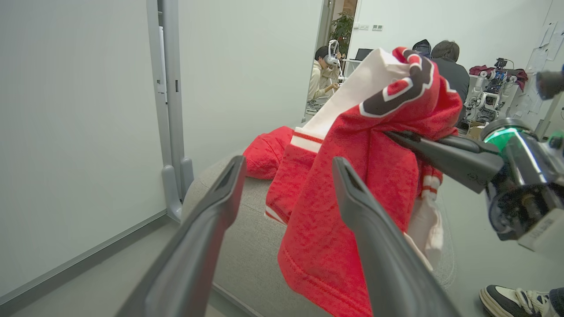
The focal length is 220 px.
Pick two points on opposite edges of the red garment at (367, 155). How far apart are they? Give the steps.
Physical size ≈ 20.5 cm
Edges: (296, 292), (420, 57)
Apparent size = sqrt((420 - 296)^2 + (292 - 57)^2) = 266 px
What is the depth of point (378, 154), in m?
0.168
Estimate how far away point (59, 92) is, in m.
0.415
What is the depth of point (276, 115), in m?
1.195
